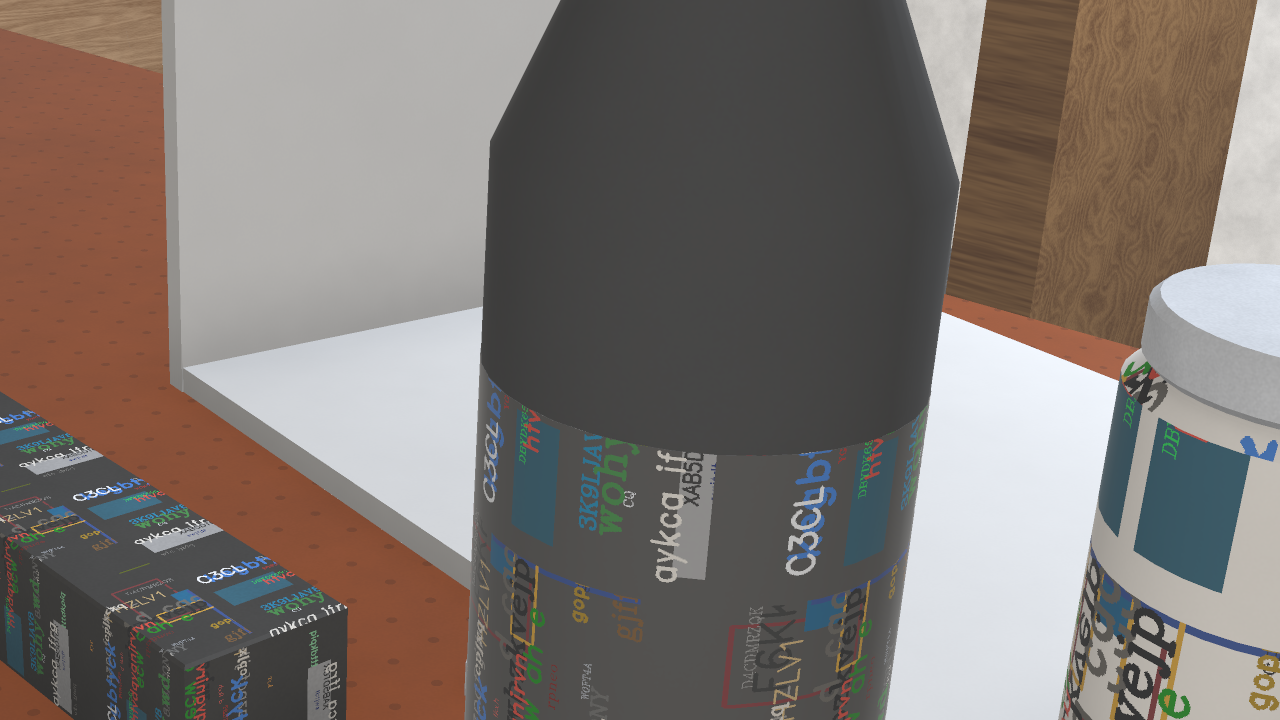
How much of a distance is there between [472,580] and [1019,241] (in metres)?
1.375

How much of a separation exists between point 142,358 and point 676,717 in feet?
1.465

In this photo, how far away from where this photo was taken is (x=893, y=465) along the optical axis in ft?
0.951

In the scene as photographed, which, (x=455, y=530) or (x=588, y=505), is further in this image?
(x=455, y=530)

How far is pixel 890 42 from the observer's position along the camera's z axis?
272 mm

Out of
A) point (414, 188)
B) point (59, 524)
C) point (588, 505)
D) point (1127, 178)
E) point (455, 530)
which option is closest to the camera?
point (588, 505)

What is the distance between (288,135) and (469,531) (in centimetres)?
18.3

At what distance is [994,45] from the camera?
1.600m

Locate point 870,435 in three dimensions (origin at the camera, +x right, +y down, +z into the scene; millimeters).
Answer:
(36, 12, 282)

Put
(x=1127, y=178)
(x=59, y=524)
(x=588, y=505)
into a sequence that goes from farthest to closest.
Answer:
(x=1127, y=178) → (x=59, y=524) → (x=588, y=505)

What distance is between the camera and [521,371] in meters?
0.285

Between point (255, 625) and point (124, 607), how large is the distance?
3.3 cm

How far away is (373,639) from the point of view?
0.508 meters

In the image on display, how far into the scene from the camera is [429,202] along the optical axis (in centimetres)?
70.7

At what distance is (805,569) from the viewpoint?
0.285 metres

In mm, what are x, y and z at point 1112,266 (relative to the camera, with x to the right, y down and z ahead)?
(462, -91, 1784)

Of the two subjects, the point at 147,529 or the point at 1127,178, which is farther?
the point at 1127,178

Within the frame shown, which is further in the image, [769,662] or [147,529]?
[147,529]

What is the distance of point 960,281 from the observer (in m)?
1.679

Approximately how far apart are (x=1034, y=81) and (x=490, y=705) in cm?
136.1

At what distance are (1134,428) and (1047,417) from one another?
284 mm

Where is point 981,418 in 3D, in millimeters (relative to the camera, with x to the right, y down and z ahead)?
(125, 21, 668)

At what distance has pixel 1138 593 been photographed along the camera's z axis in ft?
1.297
